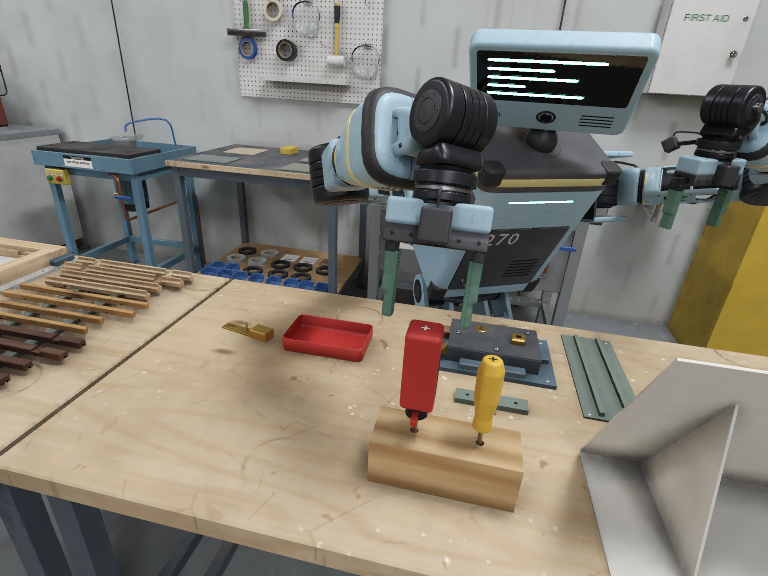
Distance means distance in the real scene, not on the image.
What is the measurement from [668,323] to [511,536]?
2837mm

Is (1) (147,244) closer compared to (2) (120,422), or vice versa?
(2) (120,422)

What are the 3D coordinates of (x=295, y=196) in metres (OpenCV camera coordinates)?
(-0.607, -0.628, 3.049)

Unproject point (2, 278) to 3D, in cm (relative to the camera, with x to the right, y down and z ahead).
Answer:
(-87.9, -2.2, 102.5)

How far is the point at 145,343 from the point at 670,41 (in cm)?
259.4

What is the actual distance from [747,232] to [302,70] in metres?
2.539

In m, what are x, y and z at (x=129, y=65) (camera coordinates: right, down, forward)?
(-1.674, -1.463, 2.923)

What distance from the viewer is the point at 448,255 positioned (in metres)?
1.130

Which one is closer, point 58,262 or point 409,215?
point 409,215

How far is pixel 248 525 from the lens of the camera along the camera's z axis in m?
0.525

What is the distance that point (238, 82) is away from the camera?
2.816 metres

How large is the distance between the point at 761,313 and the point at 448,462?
2.492 m

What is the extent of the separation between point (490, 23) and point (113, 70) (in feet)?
8.011

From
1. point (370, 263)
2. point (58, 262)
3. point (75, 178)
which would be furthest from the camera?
point (75, 178)

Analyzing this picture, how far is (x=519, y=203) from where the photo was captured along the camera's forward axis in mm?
1000

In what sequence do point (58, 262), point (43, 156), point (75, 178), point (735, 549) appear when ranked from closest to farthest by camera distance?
point (735, 549) → point (58, 262) → point (43, 156) → point (75, 178)

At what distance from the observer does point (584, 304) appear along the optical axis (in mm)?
2923

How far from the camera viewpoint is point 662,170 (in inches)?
42.34

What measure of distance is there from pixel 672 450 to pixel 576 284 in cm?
249.7

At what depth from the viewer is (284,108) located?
282.1 cm

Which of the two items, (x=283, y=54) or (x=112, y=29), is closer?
(x=283, y=54)

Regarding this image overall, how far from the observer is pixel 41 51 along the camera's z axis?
3014mm

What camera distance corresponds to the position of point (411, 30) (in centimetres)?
249.3
